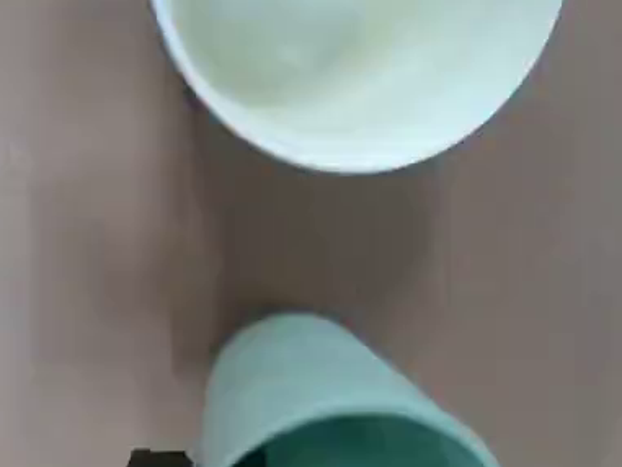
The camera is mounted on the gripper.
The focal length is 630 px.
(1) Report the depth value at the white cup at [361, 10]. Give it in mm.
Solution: It's about 185 mm away.
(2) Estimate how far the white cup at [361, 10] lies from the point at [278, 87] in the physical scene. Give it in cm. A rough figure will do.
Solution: It comes to 3 cm.
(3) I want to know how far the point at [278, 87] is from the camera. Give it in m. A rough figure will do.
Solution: The point at [278, 87] sits about 0.19 m away.
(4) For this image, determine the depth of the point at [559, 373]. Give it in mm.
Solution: About 249 mm.
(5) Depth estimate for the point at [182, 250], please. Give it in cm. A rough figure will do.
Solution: I'd estimate 20 cm.
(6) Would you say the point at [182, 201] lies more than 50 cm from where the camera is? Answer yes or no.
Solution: no
